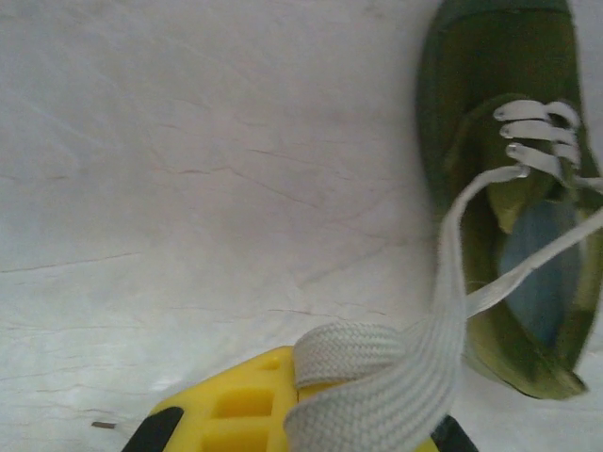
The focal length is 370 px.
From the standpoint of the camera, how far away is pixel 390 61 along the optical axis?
241 mm

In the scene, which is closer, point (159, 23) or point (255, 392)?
point (255, 392)

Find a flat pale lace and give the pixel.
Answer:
(377, 382)

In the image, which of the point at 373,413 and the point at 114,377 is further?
the point at 114,377

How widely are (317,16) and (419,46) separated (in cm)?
7.1

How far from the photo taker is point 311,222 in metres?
0.234

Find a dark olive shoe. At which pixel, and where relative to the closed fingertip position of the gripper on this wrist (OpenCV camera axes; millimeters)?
(470, 150), offset (99, -79, 118)

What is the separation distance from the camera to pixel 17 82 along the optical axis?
202mm

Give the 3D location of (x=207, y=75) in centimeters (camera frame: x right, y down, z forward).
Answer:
(-5.3, -9.1, 22.0)

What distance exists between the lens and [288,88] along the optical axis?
229 millimetres

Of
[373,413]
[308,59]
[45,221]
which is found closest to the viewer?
[373,413]

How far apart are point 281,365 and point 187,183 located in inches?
6.39

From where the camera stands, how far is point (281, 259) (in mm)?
231

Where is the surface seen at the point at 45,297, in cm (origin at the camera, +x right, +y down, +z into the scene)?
(-14.1, 3.9, 20.7)

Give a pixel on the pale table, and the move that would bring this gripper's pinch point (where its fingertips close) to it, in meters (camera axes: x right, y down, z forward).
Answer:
[187, 187], offset (-0.065, -0.059, 0.127)

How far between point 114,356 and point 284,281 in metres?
0.108

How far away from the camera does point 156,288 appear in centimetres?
21.8

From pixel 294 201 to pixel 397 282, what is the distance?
0.087m

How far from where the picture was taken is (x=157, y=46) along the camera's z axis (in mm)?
215

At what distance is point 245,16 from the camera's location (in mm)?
223
